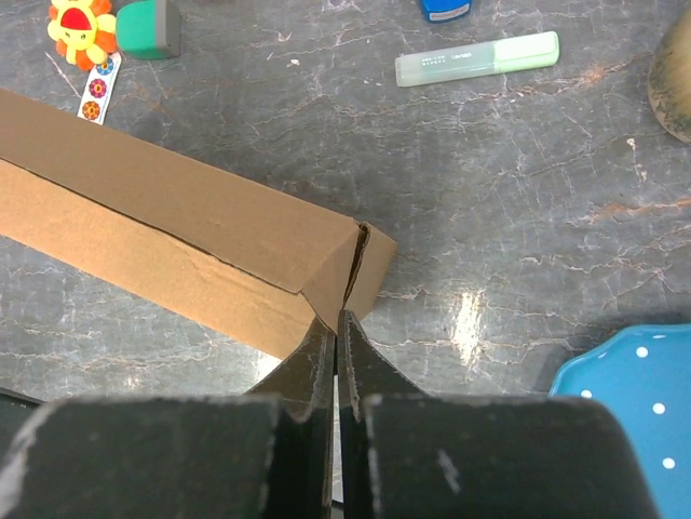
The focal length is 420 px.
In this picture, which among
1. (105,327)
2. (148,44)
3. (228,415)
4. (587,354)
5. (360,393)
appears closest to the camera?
(228,415)

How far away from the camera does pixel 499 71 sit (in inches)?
12.32

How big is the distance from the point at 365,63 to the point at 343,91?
28 millimetres

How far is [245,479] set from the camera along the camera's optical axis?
30 millimetres

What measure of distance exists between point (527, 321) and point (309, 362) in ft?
0.873

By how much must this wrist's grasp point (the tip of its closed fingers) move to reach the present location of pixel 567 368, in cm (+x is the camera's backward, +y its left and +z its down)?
(-14.0, -15.7, 5.4)

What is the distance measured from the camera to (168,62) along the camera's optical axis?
37.7 centimetres

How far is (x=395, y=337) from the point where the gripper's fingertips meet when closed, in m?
0.197

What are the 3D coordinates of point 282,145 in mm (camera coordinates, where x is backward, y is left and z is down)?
(-356, 52, -97)

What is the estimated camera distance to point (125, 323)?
387mm

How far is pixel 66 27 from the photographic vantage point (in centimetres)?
37.4

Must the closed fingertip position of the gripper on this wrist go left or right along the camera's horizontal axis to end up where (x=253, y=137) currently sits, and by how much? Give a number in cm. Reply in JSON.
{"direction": "left", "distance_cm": 7.6}

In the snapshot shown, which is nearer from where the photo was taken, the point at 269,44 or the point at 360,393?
the point at 360,393

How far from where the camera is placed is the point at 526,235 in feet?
1.039

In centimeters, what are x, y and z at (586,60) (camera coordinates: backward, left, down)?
(-30.8, -17.9, -14.8)

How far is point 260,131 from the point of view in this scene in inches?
14.16

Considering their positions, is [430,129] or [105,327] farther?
[105,327]

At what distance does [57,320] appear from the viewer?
0.402 meters

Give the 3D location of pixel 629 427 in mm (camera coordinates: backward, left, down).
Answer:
(-294, -202, 117)

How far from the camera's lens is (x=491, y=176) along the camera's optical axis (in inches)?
12.66

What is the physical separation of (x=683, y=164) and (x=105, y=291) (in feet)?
1.585

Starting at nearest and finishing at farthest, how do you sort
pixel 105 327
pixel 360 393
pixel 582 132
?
pixel 360 393, pixel 582 132, pixel 105 327

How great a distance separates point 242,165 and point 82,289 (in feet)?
0.645

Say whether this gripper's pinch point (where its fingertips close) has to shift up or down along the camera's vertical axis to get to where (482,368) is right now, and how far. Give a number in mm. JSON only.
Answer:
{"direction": "down", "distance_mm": 62}

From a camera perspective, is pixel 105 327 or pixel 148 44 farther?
pixel 105 327

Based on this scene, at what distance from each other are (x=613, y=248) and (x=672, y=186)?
58mm

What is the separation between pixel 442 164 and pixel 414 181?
25 mm
